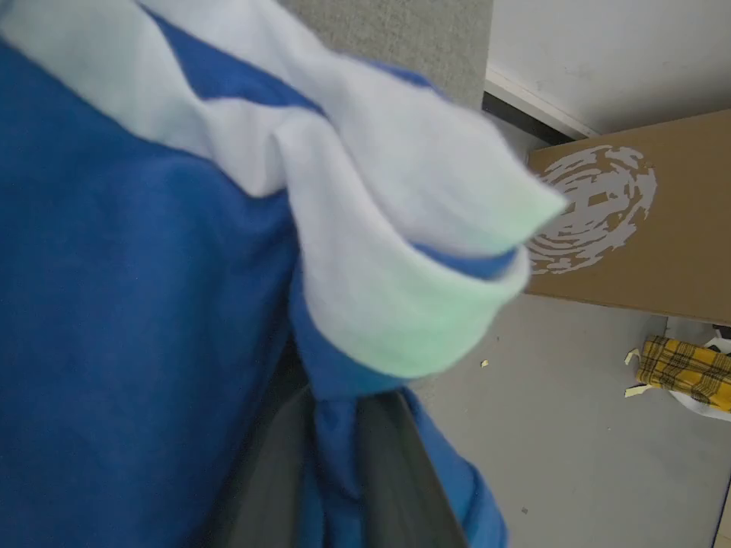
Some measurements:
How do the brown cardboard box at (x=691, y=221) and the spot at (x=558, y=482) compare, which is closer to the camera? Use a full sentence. Between the brown cardboard box at (x=691, y=221) and the spot at (x=558, y=482), the one closer to the camera is the brown cardboard box at (x=691, y=221).
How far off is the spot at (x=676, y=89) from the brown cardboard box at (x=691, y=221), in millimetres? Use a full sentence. The direct distance between the brown cardboard box at (x=691, y=221) and the spot at (x=676, y=89) works out to 206 mm.
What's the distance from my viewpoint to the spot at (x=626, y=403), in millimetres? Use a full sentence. The spot at (x=626, y=403) sits 798 mm from the camera.
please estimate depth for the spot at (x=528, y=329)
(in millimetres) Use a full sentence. In camera coordinates, the spot at (x=528, y=329) has a depth of 621 mm.
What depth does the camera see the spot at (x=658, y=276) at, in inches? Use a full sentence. The camera is separated from the spot at (x=658, y=276) by 17.9 in.
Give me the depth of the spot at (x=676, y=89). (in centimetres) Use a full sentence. The camera sees the spot at (x=676, y=89) at a depth of 50.7 cm.
